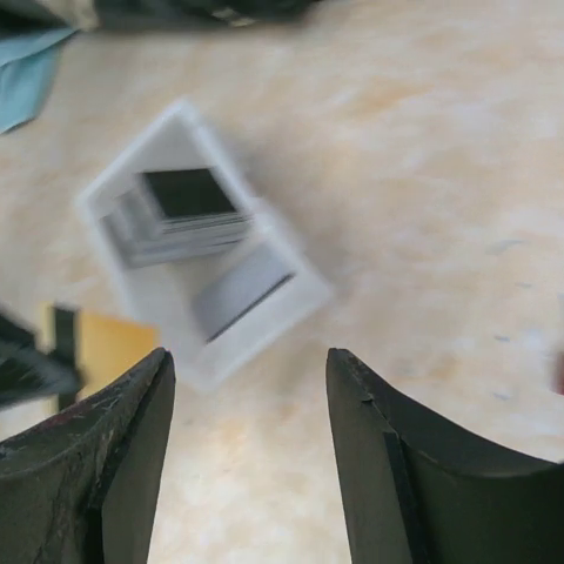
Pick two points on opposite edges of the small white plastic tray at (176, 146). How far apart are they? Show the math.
Real size ≈ 12.0 cm
Edge pixels: (122, 305), (257, 197)
Size in the image = √((257 - 122)² + (305 - 197)²) = 173 px
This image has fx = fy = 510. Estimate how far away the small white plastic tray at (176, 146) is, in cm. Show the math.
Depth = focal length · real size / size in the image = 510 · 12.0 / 173 = 35.4 cm
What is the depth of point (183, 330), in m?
0.411
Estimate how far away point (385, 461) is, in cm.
8.1
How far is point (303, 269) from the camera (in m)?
0.325
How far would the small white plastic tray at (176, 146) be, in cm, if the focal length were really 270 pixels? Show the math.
Depth = focal length · real size / size in the image = 270 · 12.0 / 173 = 18.7 cm
